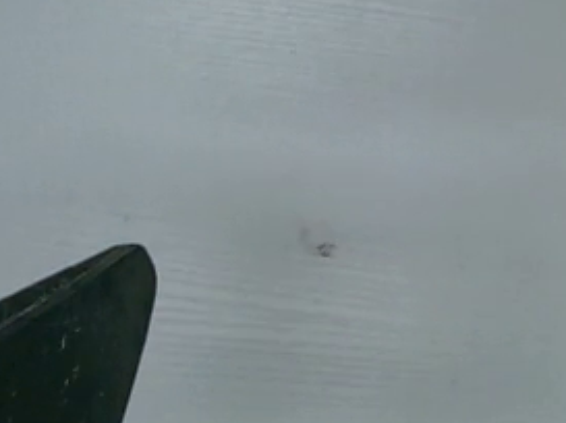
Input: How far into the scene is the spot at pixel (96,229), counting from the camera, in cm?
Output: 36.0
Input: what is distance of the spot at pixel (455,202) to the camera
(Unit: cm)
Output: 35.8
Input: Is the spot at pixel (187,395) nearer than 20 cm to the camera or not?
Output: no
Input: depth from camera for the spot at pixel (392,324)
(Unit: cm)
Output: 36.5
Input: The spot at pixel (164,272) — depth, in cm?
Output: 36.3
